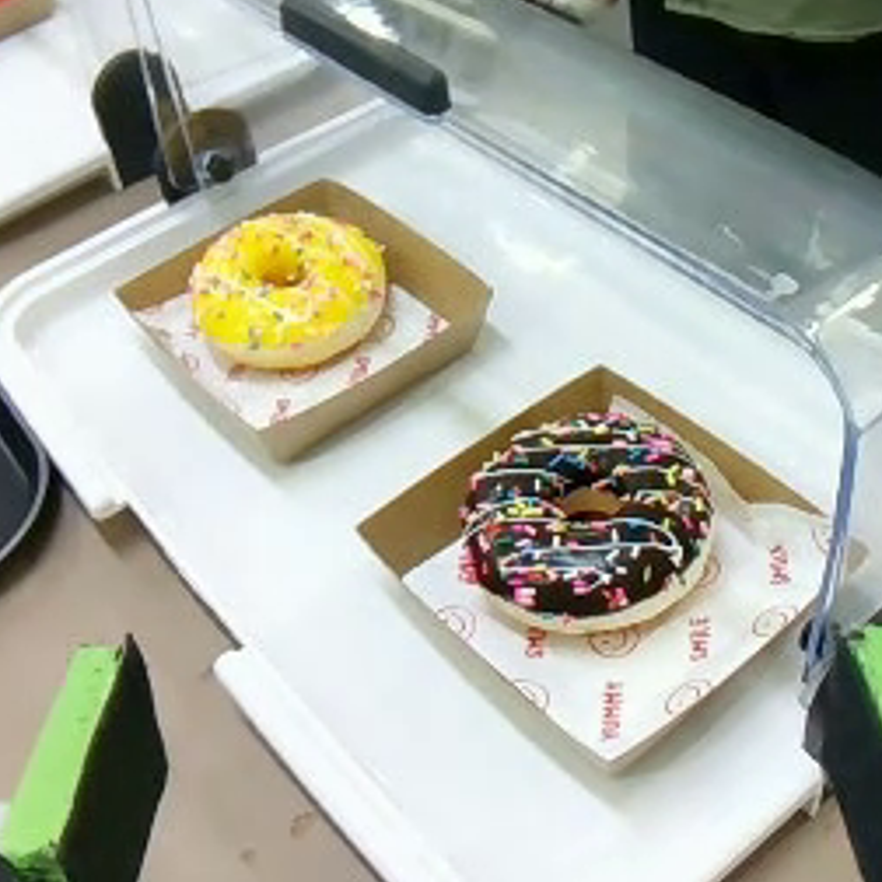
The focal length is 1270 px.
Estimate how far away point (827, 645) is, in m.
0.386
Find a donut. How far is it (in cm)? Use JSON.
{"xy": [589, 516], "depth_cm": 45.6}
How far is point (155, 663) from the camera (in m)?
0.460
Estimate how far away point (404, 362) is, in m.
0.552
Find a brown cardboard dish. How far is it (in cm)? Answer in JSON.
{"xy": [418, 271], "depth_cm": 60.4}
